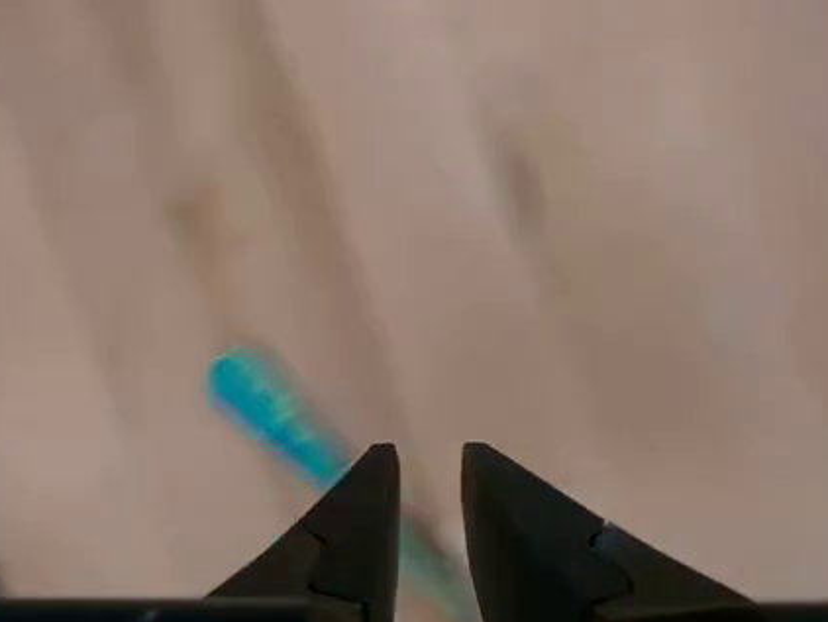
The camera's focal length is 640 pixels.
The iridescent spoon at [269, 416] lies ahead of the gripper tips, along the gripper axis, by 67 mm.
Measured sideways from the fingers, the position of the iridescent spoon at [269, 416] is 41 mm to the left.
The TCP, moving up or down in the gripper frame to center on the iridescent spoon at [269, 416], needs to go 24 mm down.
